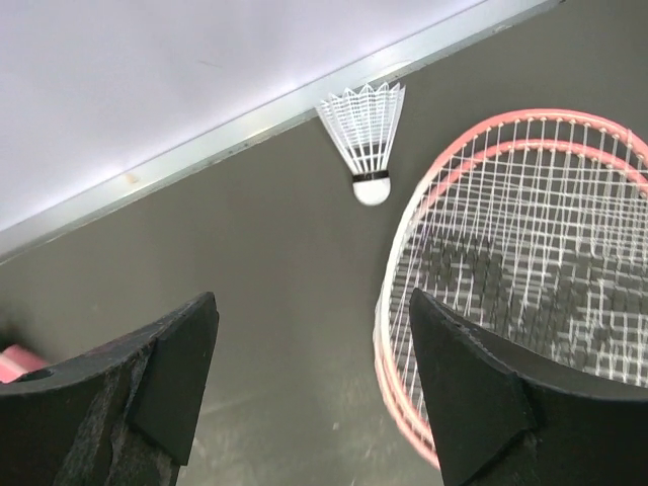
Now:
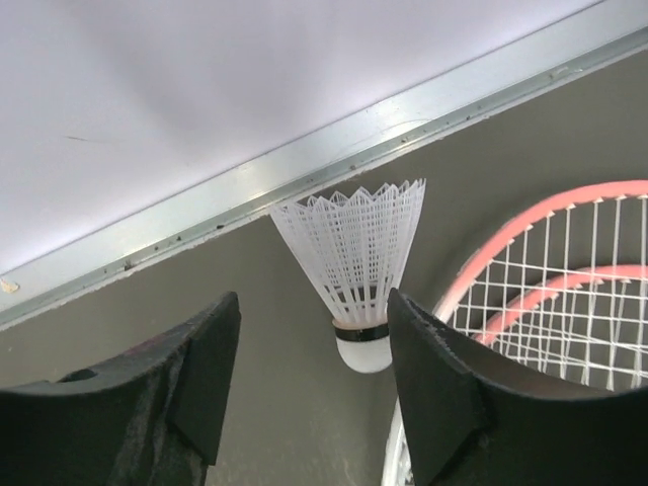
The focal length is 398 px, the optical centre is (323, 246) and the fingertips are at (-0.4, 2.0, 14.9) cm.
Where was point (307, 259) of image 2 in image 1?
[336, 131]
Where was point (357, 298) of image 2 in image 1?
[366, 153]
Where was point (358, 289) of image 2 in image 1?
[366, 147]
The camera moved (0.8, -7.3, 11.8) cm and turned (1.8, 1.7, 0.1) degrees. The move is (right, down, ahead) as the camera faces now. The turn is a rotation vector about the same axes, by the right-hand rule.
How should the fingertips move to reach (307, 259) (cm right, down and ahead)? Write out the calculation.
Same point in image 1: (336, 131)
Lens distortion: small
With the camera's turn undone = (336, 131) rotated by (-1.8, -1.7, -0.1) degrees = (324, 144)
Disparity in y = 144 - 259 = -115 px
Pixels from centre = 144 - 246 = -102 px
Depth = (focal length × move down - pixels from centre × move ahead) / disparity = (398 × (-7.3) - (-102) × 11.8) / (-115) = (-2905.4 - (-1203.6)) / (-115) = -1701.8 / (-115) = 14.8 cm
Right of the camera = (x - centre x) × depth / focal length = (307 - 323) × 14.8 / 398 = -0.6 cm
Down from the camera = (y - centre y) × depth / focal length = (259 - 246) × 14.8 / 398 = 0.5 cm
From the fingertips = (right, down, depth) - fingertips = (-0.6, 0.5, 14.8) - (-0.4, 2.0, 14.9) = (-0.2, -1.5, -0.1) cm
Is that point where the fingertips would close? maybe
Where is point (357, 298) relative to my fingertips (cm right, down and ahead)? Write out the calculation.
Same point in image 1: (366, 153)
Lens distortion: small
With the camera's turn undone = (366, 153) rotated by (-1.8, -1.7, -0.1) degrees = (354, 166)
Disparity in y = 166 - 298 = -132 px
Pixels from centre = 166 - 246 = -80 px
Depth = (focal length × move down - pixels from centre × move ahead) / disparity = (398 × (-7.3) - (-80) × 11.8) / (-132) = (-2905.4 - (-944)) / (-132) = -1961.4 / (-132) = 14.9 cm
Right of the camera = (x - centre x) × depth / focal length = (357 - 323) × 14.9 / 398 = 1.3 cm
Down from the camera = (y - centre y) × depth / focal length = (298 - 246) × 14.9 / 398 = 1.9 cm
From the fingertips = (right, down, depth) - fingertips = (1.3, 1.9, 14.9) - (-0.4, 2.0, 14.9) = (1.7, -0.1, 0.0) cm
Is that point where the fingertips would close? yes
